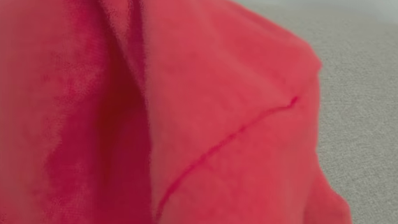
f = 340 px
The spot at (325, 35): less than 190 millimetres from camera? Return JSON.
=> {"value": false}
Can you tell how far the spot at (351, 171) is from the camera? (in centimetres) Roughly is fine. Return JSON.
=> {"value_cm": 23}
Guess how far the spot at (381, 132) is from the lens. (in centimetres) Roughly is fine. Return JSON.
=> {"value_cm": 27}
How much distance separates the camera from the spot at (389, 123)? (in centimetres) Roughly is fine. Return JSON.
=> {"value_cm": 28}
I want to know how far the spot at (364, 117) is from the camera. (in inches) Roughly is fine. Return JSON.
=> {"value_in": 11}
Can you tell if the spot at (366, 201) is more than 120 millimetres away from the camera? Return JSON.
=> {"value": true}
